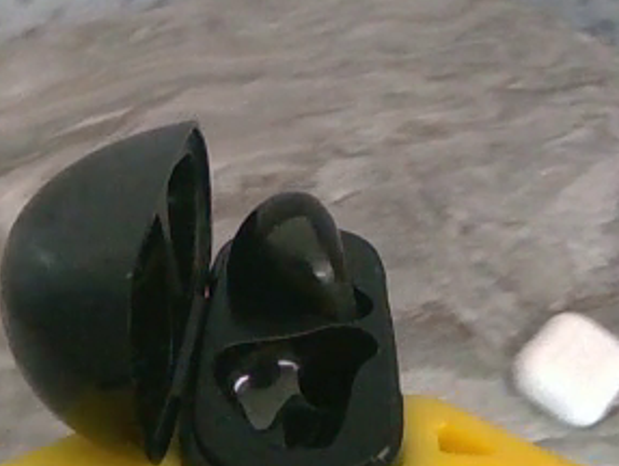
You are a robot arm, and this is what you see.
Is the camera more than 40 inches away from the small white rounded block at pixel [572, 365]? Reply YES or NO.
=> NO
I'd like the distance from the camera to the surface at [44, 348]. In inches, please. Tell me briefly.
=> Roughly 2.8 inches.
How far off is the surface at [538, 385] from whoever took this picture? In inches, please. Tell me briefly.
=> 15.7 inches or so.
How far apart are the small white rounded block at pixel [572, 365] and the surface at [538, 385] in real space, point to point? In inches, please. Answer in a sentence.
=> That's roughly 0.8 inches.
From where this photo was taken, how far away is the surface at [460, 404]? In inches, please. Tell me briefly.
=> Looks like 15.8 inches.
